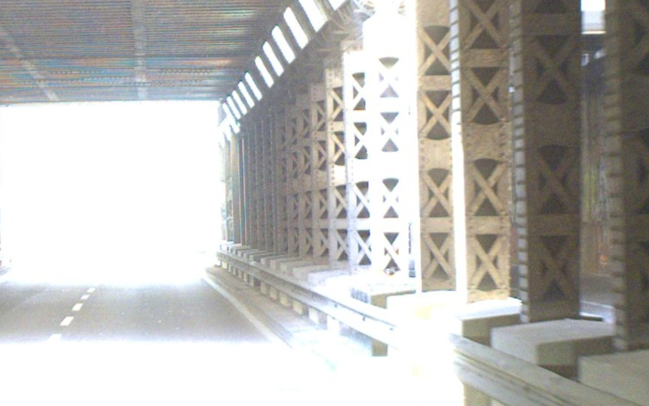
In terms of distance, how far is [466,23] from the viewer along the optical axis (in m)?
24.1

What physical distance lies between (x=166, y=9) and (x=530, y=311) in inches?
835

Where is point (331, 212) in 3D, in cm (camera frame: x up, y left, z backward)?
(-14, -12, -4228)

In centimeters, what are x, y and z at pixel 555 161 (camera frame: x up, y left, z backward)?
(27, -152, -1712)

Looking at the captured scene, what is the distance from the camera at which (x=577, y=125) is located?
56.1 ft

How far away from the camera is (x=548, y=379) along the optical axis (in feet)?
47.4

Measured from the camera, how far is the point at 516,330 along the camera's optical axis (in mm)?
17969

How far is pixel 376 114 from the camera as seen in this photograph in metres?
31.7

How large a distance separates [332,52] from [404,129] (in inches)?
379

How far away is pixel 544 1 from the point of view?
17.0 metres

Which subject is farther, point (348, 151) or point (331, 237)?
point (331, 237)

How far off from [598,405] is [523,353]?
3533 millimetres

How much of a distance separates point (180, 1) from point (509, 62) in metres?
17.8

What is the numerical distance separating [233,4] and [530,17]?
1863cm

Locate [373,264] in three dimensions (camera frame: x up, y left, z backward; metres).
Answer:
(-0.76, -0.61, -31.84)

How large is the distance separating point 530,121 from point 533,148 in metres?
0.21

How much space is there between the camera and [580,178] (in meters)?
17.1

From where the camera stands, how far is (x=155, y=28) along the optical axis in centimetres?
4311

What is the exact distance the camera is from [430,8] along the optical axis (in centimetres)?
2409
